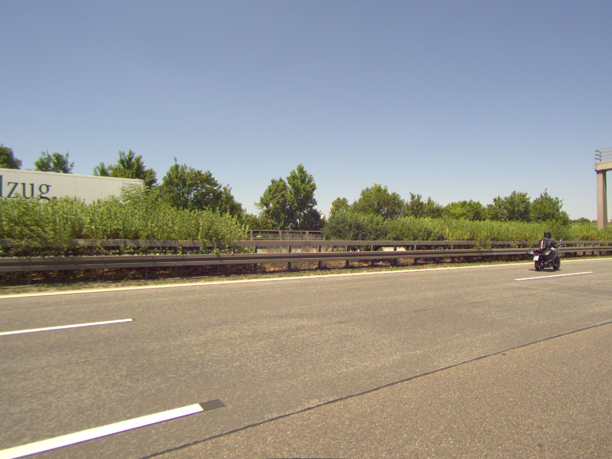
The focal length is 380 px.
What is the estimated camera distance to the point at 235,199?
35281 millimetres

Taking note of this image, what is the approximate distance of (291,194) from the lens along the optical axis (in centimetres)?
3910

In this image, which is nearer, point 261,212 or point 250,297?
point 250,297

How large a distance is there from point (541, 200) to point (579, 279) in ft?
212

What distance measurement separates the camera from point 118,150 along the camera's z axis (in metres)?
30.8

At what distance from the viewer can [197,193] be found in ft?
112

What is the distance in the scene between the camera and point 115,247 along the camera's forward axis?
35.2 feet

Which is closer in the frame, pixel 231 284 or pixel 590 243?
pixel 231 284

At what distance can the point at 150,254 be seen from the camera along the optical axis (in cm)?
1053

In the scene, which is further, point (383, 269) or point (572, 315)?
point (383, 269)

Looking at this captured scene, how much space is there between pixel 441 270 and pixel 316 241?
4.68 meters

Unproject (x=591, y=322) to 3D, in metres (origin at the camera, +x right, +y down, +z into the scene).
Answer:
(4.71, 1.48, 6.20)

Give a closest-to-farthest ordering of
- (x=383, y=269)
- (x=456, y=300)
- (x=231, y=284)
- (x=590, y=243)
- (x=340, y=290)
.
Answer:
(x=456, y=300) → (x=340, y=290) → (x=231, y=284) → (x=383, y=269) → (x=590, y=243)

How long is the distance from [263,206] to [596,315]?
35.1 metres

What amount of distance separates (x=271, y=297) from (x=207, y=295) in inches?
56.5

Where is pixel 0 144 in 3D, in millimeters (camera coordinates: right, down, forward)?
(-22188, -5928, 27521)

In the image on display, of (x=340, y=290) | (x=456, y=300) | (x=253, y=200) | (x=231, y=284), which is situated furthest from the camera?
(x=253, y=200)

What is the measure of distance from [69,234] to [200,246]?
3.41 m

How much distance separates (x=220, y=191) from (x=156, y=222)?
25.3 m

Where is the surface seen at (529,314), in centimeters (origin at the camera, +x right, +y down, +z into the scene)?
(407, 149, 682)

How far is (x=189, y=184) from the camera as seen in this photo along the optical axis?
32691mm

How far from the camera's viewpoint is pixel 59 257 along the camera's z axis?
950 cm

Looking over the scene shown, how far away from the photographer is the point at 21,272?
374 inches
